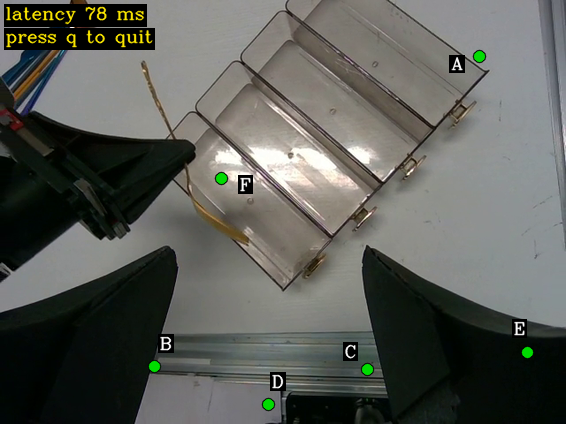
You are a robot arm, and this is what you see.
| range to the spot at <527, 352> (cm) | 5.1 |
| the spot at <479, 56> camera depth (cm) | 41.4 |
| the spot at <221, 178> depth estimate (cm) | 46.1 |
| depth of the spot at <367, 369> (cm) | 41.8 |
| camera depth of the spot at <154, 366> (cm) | 46.7 |
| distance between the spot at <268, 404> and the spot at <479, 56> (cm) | 50.0 |
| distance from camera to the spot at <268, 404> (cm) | 43.0 |
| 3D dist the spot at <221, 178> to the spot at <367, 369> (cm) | 30.3 |
